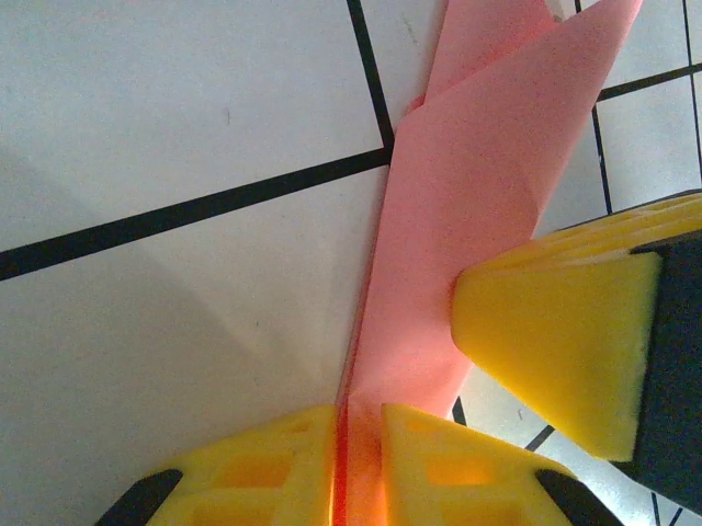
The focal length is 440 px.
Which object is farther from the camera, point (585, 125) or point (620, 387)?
point (585, 125)

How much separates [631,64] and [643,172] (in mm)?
44

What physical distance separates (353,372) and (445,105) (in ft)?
0.221

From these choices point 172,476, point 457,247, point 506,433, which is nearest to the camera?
point 172,476

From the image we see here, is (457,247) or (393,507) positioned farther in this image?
(457,247)

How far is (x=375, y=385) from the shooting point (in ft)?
0.312

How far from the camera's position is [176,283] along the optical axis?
7.5cm

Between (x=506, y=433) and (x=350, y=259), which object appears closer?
(x=350, y=259)

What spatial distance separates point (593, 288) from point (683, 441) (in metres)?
0.025

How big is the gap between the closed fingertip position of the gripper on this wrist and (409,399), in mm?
14

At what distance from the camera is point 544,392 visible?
76 mm

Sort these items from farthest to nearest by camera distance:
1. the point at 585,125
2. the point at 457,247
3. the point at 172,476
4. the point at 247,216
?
the point at 585,125 > the point at 457,247 > the point at 247,216 > the point at 172,476

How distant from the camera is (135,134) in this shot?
0.233ft

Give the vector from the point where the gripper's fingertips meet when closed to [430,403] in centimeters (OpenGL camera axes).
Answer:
(1.8, 0.2, -0.7)

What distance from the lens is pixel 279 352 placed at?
0.087 m

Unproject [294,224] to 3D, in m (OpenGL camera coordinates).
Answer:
(-0.011, 0.008, -0.088)

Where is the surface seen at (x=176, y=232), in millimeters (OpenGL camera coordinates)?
(-30, 6, -75)

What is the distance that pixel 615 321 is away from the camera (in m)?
0.065

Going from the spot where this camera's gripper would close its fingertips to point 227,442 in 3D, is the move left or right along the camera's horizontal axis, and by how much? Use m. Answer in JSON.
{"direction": "left", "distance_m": 0.022}

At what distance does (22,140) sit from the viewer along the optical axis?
6.3 cm

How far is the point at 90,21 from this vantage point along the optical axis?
0.220 feet

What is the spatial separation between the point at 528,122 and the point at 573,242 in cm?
4.6

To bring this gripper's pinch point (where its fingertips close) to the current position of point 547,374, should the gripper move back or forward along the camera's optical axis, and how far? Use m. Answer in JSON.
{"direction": "back", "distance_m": 0.018}

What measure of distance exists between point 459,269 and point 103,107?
0.260ft

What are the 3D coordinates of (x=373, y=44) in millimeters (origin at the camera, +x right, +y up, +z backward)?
(6, 50, -98)

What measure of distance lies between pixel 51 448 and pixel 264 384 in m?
0.035

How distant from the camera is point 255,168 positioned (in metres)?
0.083
